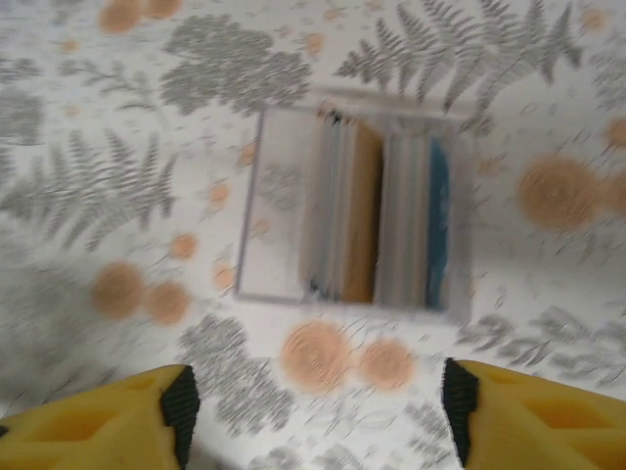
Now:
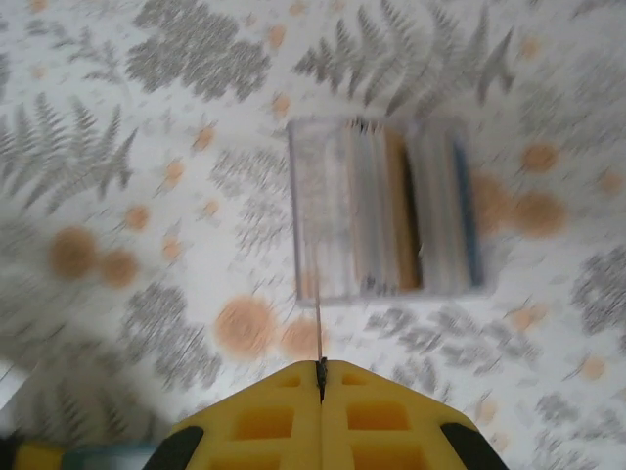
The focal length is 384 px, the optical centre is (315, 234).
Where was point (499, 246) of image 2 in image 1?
[598, 234]
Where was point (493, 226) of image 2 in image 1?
[587, 213]
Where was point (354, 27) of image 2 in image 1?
[396, 23]
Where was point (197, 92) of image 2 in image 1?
[236, 109]
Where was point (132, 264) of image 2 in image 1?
[182, 297]
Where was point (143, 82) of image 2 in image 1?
[178, 106]
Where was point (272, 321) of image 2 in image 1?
[346, 346]
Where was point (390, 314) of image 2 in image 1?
[482, 326]
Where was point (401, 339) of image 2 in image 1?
[500, 351]
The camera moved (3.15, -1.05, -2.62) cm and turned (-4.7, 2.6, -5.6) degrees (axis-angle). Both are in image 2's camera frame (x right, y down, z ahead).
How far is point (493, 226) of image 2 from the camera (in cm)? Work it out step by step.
Same point in image 1: (587, 213)
Lens distortion: small
With the camera's turn undone = (587, 213) rotated by (4.7, -2.6, 5.6) degrees = (565, 208)
Disparity in x = 565 - 493 = 72 px
Pixels from centre = 565 - 315 = 250 px
Depth = (focal length × move right - pixels from centre × move ahead) / disparity = (384 × 3.15 - 250 × (-2.62)) / 72 = (1209.6 - (-655)) / 72 = 1864.6 / 72 = 25.9 cm
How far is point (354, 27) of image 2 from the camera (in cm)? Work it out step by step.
Same point in image 1: (396, 23)
Lens distortion: small
With the camera's turn undone = (396, 23) rotated by (4.7, -2.6, 5.6) degrees = (404, -9)
Disparity in x = 404 - 354 = 50 px
Pixels from centre = 404 - 315 = 89 px
Depth = (focal length × move right - pixels from centre × move ahead) / disparity = (384 × 3.15 - 89 × (-2.62)) / 50 = (1209.6 - (-233.18)) / 50 = 1442.78 / 50 = 28.9 cm
